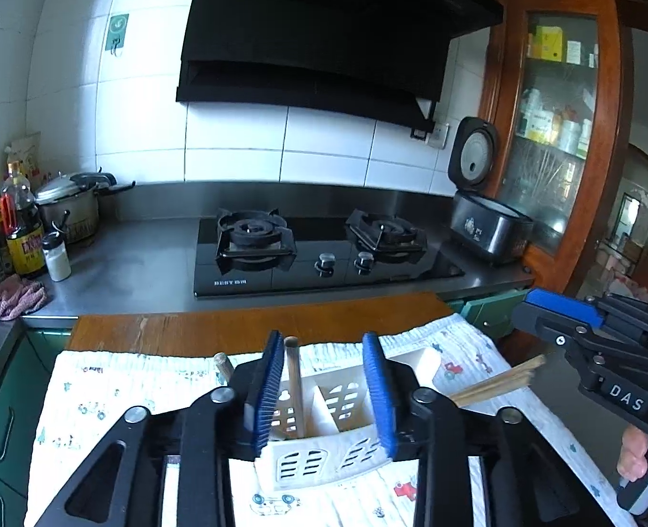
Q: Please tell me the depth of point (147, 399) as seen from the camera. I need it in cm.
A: ~31.8 cm
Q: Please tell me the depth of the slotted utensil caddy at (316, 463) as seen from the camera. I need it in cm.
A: ~22.0 cm
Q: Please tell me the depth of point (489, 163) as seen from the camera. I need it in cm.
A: ~104.3 cm
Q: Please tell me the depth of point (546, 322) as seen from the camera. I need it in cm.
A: ~13.6 cm
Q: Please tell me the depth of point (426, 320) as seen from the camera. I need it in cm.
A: ~57.7 cm
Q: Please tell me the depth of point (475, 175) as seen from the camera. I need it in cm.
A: ~104.8 cm
